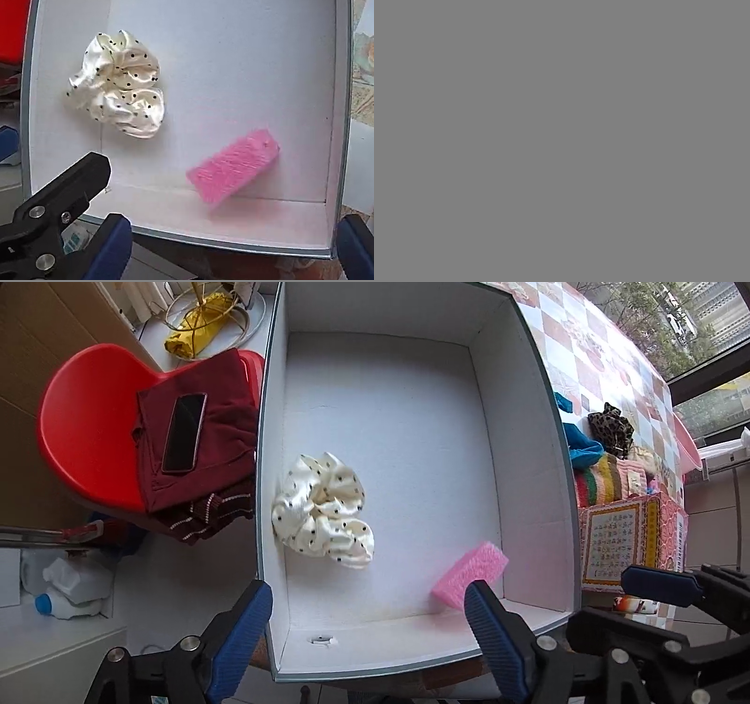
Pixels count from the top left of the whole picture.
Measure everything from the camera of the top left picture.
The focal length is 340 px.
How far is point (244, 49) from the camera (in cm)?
25.8
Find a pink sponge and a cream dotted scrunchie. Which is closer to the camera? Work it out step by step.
Pink sponge: pixel (232, 174), depth ≈ 21.6 cm
Cream dotted scrunchie: pixel (116, 88), depth ≈ 25.0 cm
Comparison: 21.6 < 25.0
Closer: pink sponge
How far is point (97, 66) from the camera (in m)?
0.234
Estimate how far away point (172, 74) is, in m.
0.273
